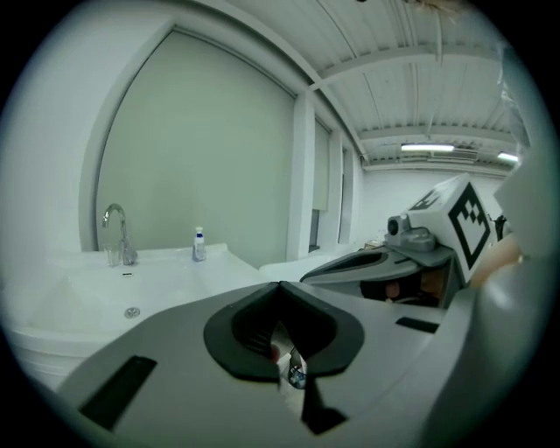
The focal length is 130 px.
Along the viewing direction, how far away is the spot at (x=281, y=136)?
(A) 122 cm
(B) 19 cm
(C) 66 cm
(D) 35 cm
A
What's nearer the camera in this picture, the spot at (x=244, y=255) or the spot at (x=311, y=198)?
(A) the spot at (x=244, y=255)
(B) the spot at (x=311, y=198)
A
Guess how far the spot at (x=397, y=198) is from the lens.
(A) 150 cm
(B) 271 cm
B
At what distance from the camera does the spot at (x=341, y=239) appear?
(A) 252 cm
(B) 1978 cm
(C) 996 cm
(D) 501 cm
A
